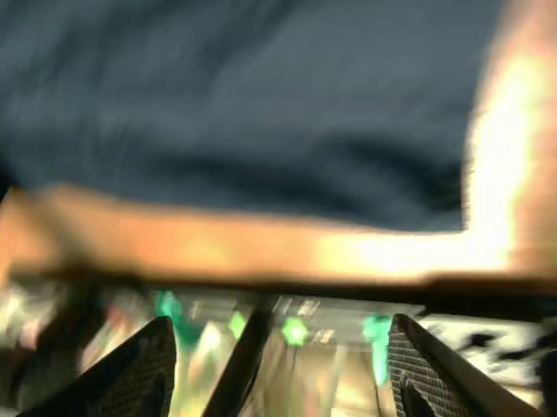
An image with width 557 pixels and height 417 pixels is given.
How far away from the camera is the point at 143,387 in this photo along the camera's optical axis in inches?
2.98

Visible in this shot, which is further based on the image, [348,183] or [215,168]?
[215,168]

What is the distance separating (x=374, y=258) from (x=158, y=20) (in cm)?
21.6

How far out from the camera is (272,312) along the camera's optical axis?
1.146ft

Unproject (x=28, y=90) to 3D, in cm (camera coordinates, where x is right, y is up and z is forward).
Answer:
(-20.4, 9.6, 30.4)

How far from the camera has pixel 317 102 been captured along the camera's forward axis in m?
0.219

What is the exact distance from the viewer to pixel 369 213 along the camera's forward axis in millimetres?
255

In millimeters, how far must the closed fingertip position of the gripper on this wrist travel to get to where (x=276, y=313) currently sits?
260

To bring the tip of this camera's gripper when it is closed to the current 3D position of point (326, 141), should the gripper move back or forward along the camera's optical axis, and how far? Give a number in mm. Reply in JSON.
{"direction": "forward", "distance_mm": 138}

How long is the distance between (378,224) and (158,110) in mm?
174

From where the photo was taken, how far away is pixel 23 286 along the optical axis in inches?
21.26

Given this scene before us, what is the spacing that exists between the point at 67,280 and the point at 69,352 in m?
0.104

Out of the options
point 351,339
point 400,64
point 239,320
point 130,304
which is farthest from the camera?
point 130,304

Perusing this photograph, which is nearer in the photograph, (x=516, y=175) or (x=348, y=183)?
(x=516, y=175)

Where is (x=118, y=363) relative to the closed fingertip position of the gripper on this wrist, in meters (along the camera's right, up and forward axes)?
(-0.029, 0.006, -0.026)

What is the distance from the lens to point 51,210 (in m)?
0.411

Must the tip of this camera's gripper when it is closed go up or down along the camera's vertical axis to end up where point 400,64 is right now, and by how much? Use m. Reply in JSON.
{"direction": "up", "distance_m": 0.108}

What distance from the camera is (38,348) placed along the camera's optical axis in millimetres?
418

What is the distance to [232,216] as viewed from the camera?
308mm

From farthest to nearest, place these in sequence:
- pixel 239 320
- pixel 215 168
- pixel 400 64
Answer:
pixel 239 320 → pixel 215 168 → pixel 400 64

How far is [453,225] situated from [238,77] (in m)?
0.163

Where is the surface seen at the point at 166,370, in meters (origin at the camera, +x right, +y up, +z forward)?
(-0.026, -0.038, 0.089)

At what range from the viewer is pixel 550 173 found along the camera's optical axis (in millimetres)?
198

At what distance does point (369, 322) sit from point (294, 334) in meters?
0.079

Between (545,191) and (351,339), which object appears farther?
(351,339)

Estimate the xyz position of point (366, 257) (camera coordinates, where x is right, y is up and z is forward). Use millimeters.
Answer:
(66, -37, 284)

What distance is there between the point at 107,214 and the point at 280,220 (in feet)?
0.626
